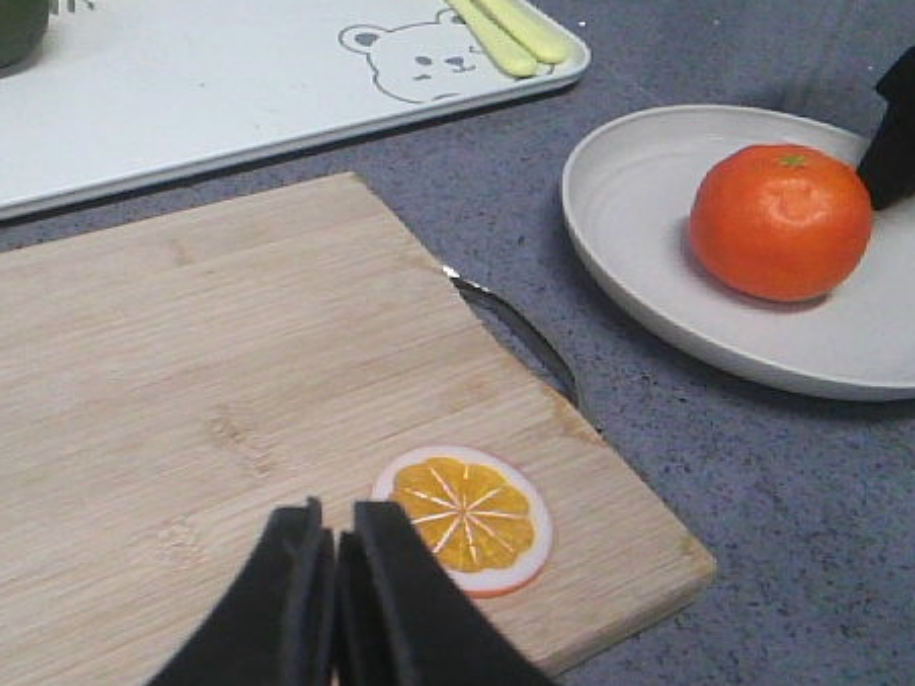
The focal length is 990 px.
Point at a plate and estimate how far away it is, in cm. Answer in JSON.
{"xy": [893, 334], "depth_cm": 43.0}
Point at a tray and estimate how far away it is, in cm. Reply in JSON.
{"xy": [227, 39], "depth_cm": 56.8}
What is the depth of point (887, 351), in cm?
42.1
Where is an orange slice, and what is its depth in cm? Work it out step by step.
Pixel: (480, 515)
Endpoints: (413, 449), (534, 575)
Span in the image = sqrt((534 - 413)^2 + (575 - 449)^2) = 175 px
True span ≈ 5.8 cm
Depth = focal length * true span / span in the image = 990 * 5.8 / 175 = 32.8 cm
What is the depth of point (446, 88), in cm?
54.9
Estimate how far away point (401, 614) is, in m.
0.093
